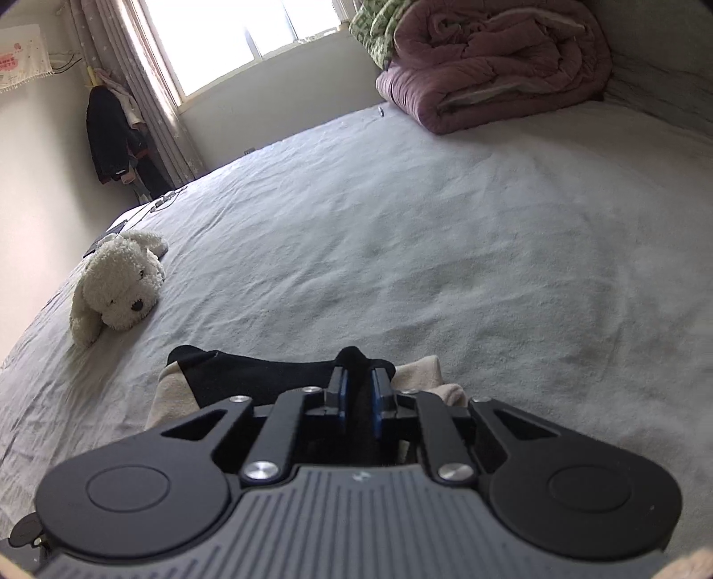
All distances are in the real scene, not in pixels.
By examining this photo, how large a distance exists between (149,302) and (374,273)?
0.340 metres

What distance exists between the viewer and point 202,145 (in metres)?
2.082

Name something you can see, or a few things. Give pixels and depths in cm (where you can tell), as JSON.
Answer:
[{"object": "navy fabric", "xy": [267, 378]}, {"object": "white plush dog", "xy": [118, 287], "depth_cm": 37.5}]

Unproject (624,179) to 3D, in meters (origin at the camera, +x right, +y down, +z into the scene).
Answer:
(0.297, -0.130, 0.264)

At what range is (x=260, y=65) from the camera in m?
1.774

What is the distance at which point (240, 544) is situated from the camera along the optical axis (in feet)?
0.124

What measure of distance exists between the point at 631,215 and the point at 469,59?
47.2 centimetres

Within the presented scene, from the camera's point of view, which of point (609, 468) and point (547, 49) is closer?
point (609, 468)

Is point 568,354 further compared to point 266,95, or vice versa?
point 266,95

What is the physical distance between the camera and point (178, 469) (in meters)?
0.052

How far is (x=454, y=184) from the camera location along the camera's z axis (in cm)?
37.4

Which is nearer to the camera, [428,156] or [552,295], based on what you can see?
[552,295]

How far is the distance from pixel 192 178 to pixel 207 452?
8.241 ft

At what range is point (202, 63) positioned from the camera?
179.3cm

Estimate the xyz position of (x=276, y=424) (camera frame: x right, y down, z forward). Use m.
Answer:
(-0.021, 0.033, 0.078)

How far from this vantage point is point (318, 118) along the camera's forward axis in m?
2.008

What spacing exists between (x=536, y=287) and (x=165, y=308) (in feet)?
1.427

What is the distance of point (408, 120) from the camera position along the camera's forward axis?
72.9 centimetres
